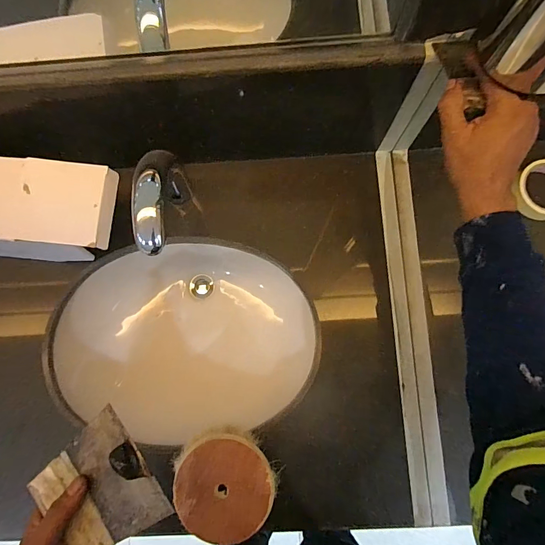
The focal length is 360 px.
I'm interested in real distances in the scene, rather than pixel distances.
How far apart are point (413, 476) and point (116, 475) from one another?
0.429 m

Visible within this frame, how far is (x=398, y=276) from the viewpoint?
1.918 ft

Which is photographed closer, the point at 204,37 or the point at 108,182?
the point at 108,182

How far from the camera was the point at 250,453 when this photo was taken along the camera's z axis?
18.67 inches

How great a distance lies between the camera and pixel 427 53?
443 millimetres

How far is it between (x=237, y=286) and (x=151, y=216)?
1.286ft

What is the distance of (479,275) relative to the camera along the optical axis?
39.2cm

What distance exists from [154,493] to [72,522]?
0.075 m

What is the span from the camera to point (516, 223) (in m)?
0.381

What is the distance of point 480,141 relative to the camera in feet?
1.258

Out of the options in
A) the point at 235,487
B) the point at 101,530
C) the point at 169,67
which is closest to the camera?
the point at 101,530

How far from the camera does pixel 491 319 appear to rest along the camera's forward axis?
374mm

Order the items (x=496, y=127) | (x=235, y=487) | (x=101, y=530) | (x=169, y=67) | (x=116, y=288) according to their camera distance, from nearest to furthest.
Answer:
(x=101, y=530) → (x=496, y=127) → (x=235, y=487) → (x=169, y=67) → (x=116, y=288)

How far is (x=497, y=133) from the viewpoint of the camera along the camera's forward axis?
376 mm

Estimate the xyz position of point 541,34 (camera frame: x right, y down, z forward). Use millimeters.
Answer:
(238, -210, 338)

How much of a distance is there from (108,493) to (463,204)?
1.508ft

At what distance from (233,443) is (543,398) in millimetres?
355

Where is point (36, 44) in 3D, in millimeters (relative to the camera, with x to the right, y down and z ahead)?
(-363, -348, 552)

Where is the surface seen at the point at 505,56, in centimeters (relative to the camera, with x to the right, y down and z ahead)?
(22.7, -21.0, 37.1)

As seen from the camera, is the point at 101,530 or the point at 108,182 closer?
the point at 101,530

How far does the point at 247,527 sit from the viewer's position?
45.6 centimetres

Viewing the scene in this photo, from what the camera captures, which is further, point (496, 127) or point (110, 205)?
point (110, 205)

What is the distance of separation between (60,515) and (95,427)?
7.3cm
